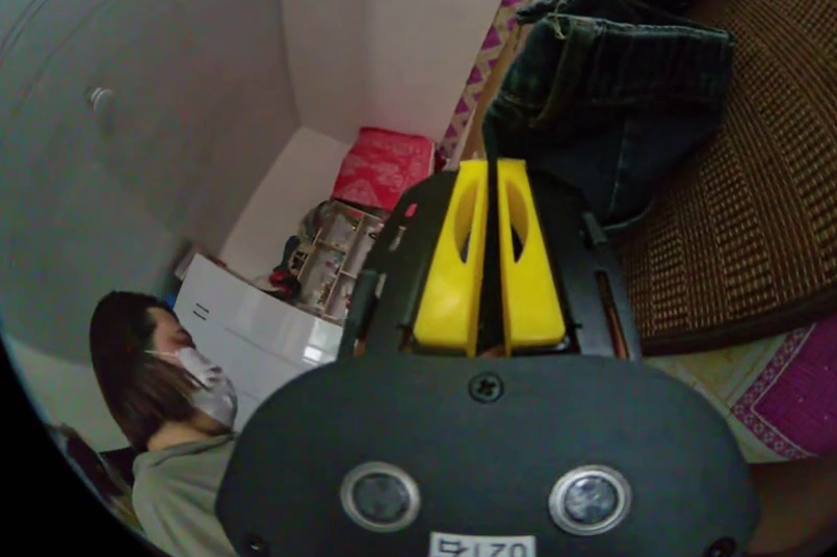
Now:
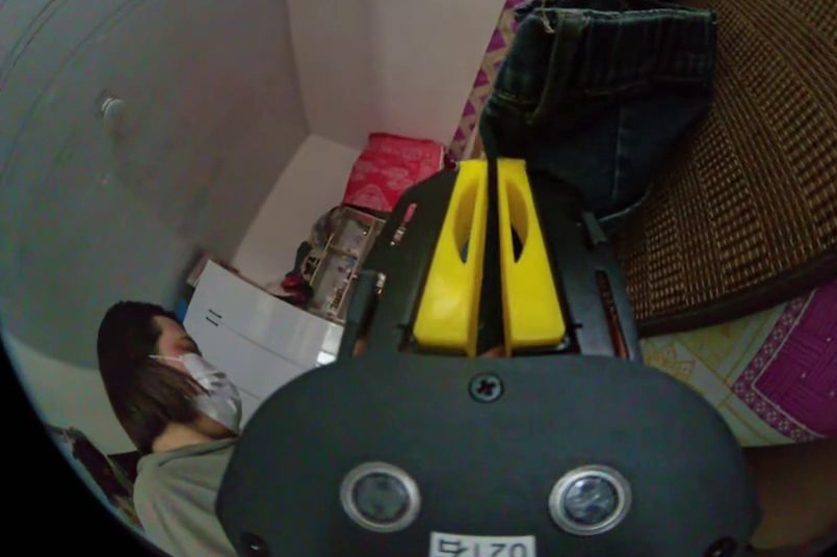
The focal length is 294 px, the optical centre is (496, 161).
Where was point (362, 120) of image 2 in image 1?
[353, 114]
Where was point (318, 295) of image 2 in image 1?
[306, 290]
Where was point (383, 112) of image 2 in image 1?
[374, 107]
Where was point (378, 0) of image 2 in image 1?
out of view
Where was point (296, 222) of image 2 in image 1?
[284, 216]
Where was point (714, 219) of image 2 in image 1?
[721, 245]
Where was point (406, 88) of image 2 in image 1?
[398, 83]
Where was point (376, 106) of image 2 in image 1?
[368, 100]
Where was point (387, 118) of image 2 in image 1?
[379, 113]
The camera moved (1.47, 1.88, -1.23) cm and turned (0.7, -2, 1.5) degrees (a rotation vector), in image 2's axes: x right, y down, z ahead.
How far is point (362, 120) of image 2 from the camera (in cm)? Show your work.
Match in image 1: (353, 114)
Lens distortion: too large to triangulate
Depth by eye ≈ 351.0 cm
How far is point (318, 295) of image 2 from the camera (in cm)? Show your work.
Match in image 1: (306, 290)
Lens distortion: too large to triangulate
Depth by eye ≈ 274.0 cm
